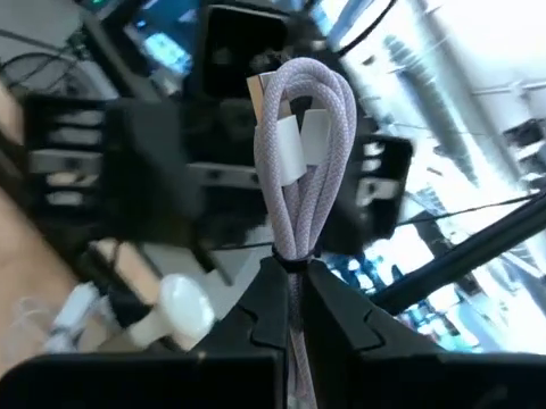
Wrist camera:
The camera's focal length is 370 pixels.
**Find the distance between point (x=530, y=145) and point (x=283, y=77). Give it in centimeters.**
447 cm

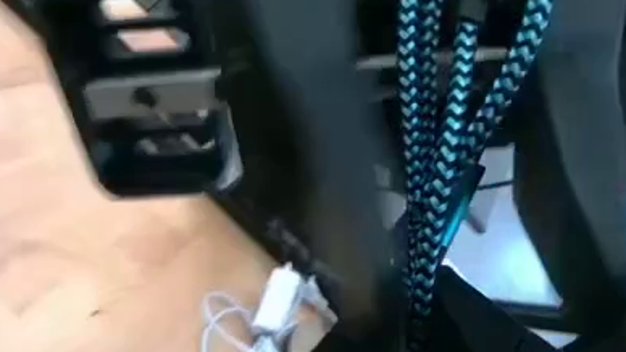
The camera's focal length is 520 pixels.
**Find the distance between point (x=375, y=314) and point (x=502, y=94). Give it in centimeters.**
4 cm

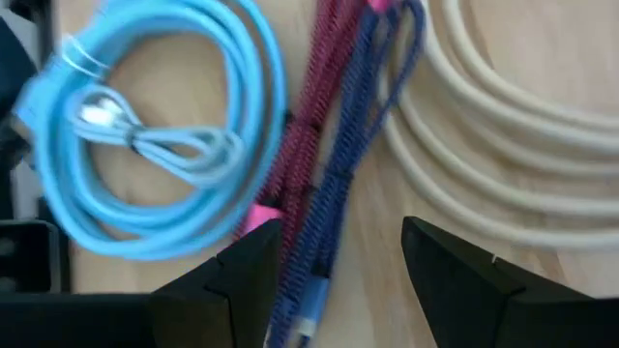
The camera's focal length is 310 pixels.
**Find the distance between point (x=420, y=172) and point (x=454, y=74). Give it in centimeters.**
4 cm

